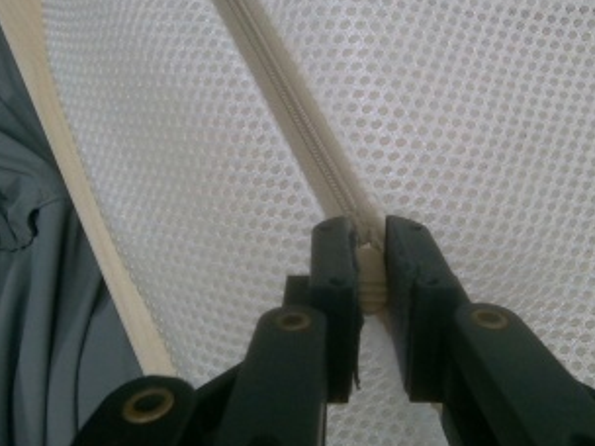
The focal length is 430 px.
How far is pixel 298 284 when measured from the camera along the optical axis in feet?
0.28

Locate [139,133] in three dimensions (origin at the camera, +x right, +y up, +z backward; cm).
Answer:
(-5.9, 3.3, -16.3)

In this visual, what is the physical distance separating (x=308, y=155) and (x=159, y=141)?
0.06 meters

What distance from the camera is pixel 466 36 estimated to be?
5.64 inches

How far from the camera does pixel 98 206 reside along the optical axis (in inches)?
6.94

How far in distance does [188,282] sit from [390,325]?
0.09 meters

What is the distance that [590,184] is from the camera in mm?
134

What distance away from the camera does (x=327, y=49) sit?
147mm

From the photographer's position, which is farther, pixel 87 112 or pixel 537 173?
pixel 87 112

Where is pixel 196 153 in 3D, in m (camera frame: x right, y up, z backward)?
(-0.035, 0.024, -0.151)

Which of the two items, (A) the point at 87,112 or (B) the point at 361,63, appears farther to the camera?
(A) the point at 87,112

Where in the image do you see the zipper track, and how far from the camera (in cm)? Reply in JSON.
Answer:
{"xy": [292, 114], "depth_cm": 14.6}

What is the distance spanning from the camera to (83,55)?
6.91 inches

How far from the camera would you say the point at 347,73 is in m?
0.14

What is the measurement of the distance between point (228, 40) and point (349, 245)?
98 mm

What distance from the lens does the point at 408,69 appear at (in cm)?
14.3

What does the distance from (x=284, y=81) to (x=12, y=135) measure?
20.4 cm

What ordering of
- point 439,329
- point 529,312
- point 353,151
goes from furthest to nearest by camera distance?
1. point 353,151
2. point 529,312
3. point 439,329
